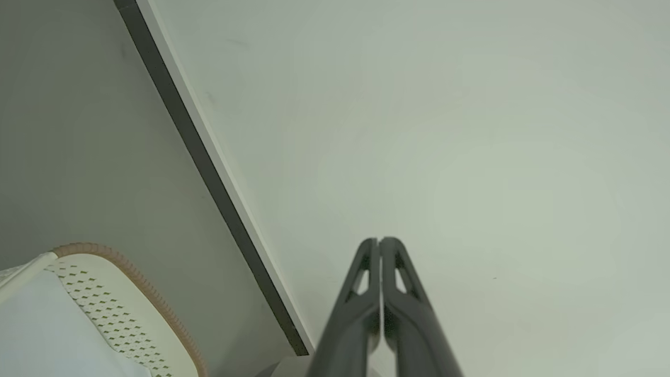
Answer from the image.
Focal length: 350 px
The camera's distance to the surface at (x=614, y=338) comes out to 0.78 metres.
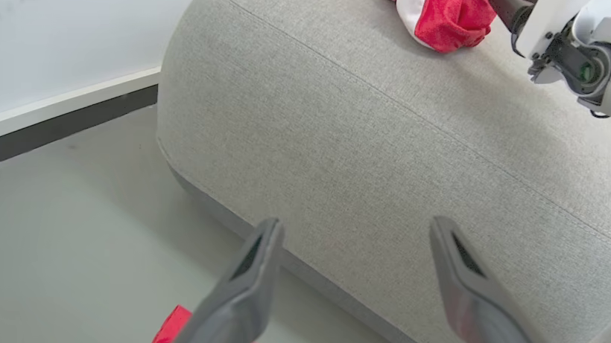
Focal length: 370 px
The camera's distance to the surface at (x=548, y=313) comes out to 0.30 metres.
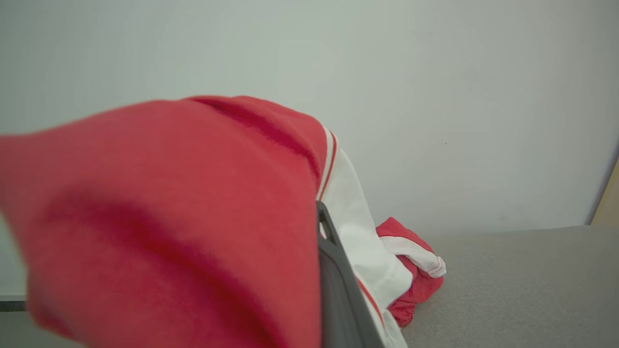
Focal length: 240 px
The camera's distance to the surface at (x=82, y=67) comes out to 0.52 metres.
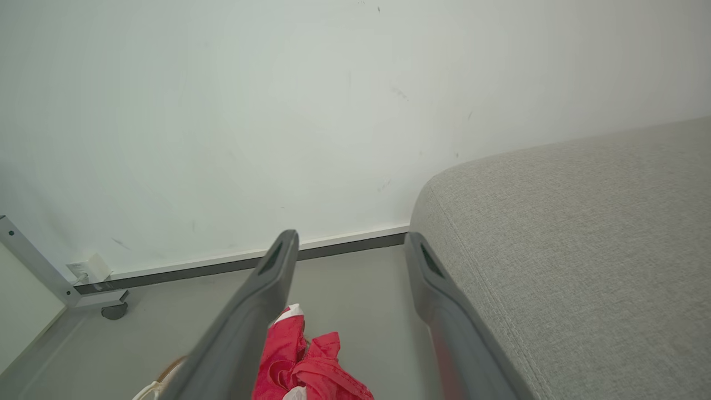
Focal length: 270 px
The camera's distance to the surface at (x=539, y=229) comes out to 0.27 metres.
